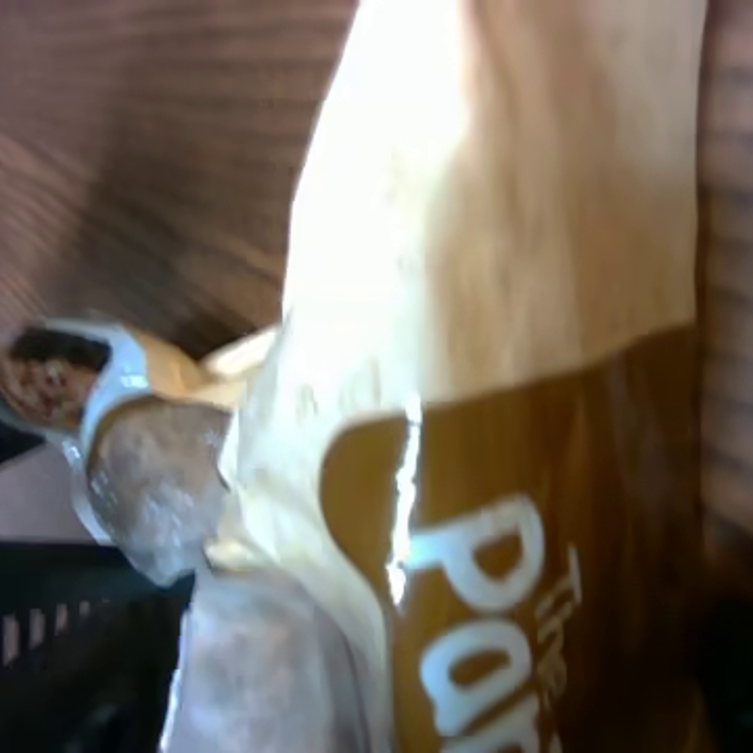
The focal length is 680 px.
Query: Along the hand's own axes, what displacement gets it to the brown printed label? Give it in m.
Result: Right 0.007 m, up 0.031 m, back 0.014 m.
